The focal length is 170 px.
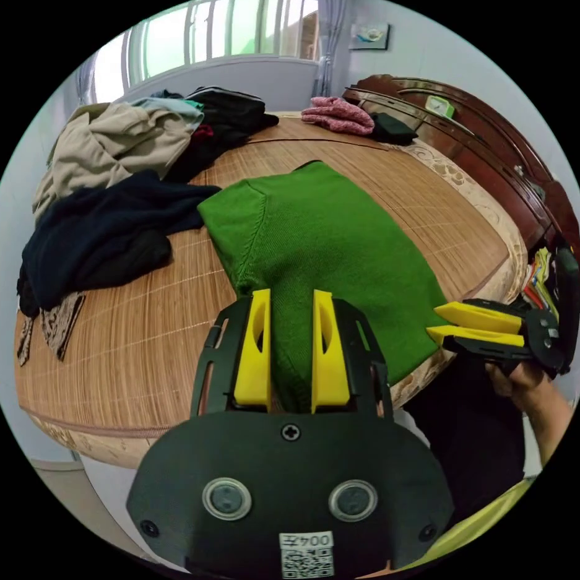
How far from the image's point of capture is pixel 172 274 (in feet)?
0.94

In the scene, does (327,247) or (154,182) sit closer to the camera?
(327,247)

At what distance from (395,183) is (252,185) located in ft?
1.82

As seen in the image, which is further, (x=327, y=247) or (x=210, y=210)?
(x=210, y=210)

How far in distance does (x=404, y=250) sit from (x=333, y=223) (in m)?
0.14

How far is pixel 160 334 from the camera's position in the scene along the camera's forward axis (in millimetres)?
228

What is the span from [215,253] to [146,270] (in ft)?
0.49

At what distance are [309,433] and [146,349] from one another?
0.29 metres

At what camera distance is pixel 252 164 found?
0.52 metres

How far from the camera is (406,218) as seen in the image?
413mm

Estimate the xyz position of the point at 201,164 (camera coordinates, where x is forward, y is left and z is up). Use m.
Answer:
(0.487, 0.314, 0.451)

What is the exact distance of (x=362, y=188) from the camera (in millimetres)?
473

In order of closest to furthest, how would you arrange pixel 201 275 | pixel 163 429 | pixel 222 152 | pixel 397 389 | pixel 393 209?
1. pixel 163 429
2. pixel 397 389
3. pixel 201 275
4. pixel 393 209
5. pixel 222 152

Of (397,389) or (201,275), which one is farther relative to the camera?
(201,275)

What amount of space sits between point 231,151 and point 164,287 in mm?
669

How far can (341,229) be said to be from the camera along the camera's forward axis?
27.1 cm

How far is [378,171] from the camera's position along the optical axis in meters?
0.57

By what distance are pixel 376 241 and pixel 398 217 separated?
238mm

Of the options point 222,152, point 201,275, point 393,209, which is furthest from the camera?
point 222,152

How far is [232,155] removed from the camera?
1.863 feet

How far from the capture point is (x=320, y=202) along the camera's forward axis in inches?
12.18

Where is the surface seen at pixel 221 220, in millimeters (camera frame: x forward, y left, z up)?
(286, 121, 125)

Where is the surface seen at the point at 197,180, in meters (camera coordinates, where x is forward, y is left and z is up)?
(0.471, 0.305, 0.366)
